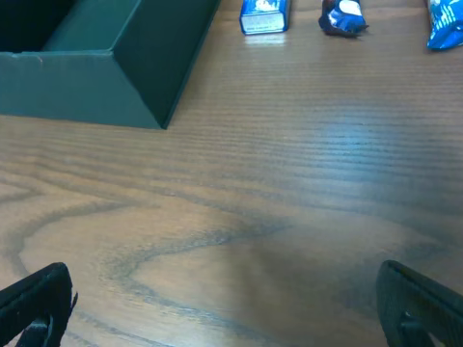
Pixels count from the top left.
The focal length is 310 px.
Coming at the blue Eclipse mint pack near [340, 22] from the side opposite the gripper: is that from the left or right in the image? right
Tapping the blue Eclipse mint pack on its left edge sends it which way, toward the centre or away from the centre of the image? away from the centre
